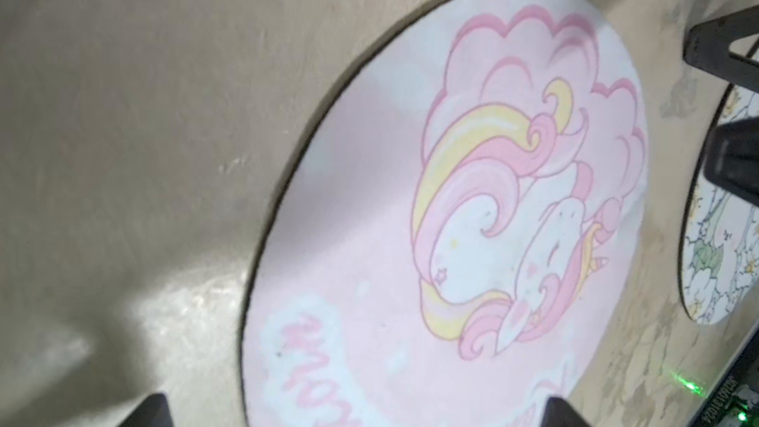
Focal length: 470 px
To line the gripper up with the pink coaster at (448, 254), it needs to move 0.022 metres to the right.
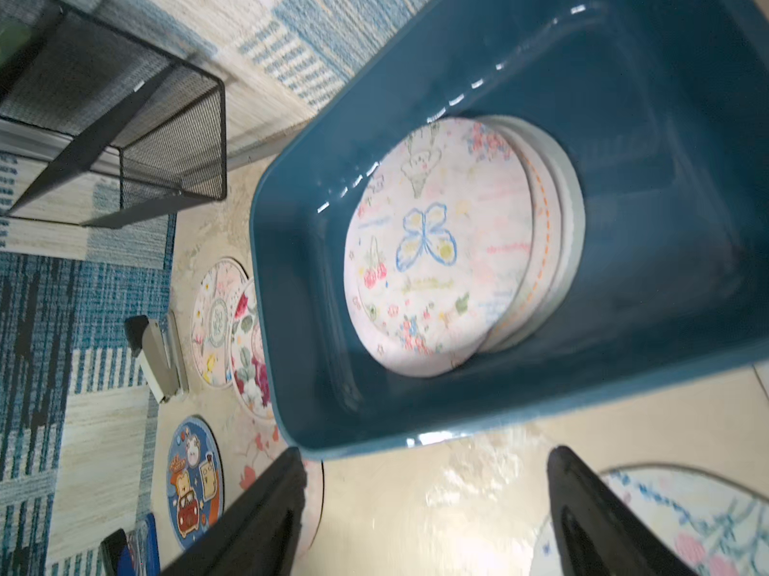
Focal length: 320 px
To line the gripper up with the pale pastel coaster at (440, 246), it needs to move 0.009 metres to the right.
